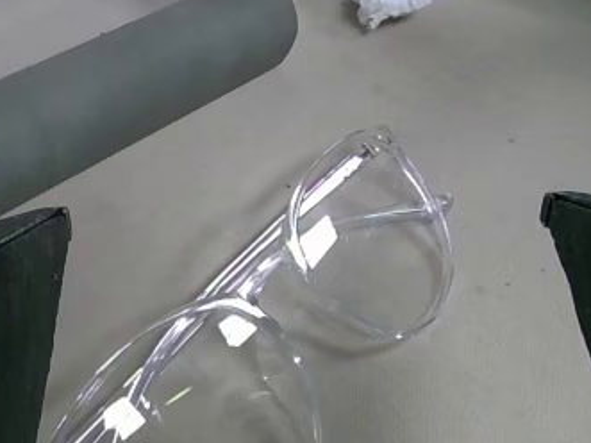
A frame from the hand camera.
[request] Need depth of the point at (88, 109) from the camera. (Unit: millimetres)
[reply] 170 mm
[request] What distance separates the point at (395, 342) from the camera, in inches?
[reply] 6.8 in
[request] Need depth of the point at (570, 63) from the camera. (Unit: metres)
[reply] 0.250 m
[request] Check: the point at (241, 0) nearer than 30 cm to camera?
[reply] yep
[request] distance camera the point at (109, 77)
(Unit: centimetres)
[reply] 17.2 cm
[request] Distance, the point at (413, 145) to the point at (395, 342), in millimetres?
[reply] 66 mm
